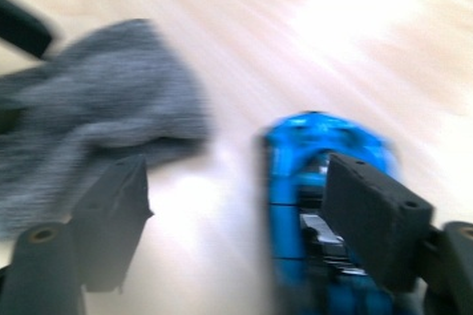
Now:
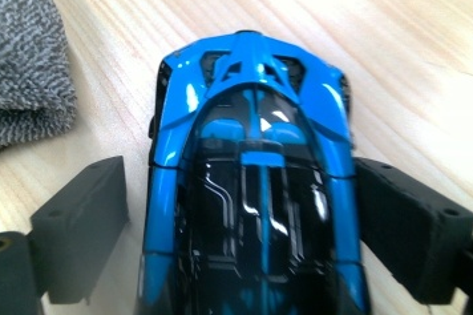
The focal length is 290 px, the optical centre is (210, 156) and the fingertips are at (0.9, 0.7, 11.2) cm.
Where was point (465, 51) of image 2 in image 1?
[456, 99]
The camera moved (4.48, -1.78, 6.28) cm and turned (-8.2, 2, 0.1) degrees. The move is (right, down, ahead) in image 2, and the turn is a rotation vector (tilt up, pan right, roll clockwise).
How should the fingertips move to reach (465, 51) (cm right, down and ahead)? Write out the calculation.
Same point in image 1: (456, 99)
Lens distortion: small, but the shift is too small to rely on once the turn is undone
Estimated depth ≈ 13.7 cm
Right of the camera ≈ 12.2 cm
Down from the camera ≈ -5.0 cm
From the fingertips = (right, down, depth) − fingertips = (12.2, -5.0, 13.7) − (0.9, 0.7, 11.2) = (11.3, -5.7, 2.5) cm
Would the fingertips close on that exact spot? no
